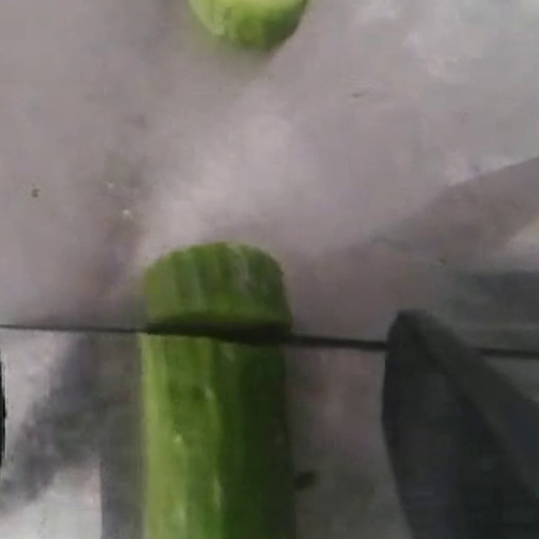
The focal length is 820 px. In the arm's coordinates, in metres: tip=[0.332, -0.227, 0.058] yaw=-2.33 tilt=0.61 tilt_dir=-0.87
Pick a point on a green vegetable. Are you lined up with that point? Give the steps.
Green vegetable: at (220, 437)
Going straight down, the gripper lands at: (189, 369)
Offset right in the image ≈ 0.005 m
Offset up in the image ≈ -0.010 m
Image right, in the arm's axes = (cos(yaw), sin(yaw)) = (cos(-2.33), sin(-2.33)) = (-0.688, -0.725)
Image up, in the arm's axes = (-sin(yaw), cos(yaw)) = (0.725, -0.688)
Move = offset right × image right + offset up × image up = 0.005 × (-0.688, -0.725) + (-0.010) × (0.725, -0.688) = (-0.011, 0.003) m
New position = tip + move = (0.332, -0.227) + (-0.011, 0.003) = (0.321, -0.224) m
Length of the move = √((-0.011)² + 0.003²) = 0.011 m
Lined up (within 0.02 m)? 0.011 < 0.02, so yes
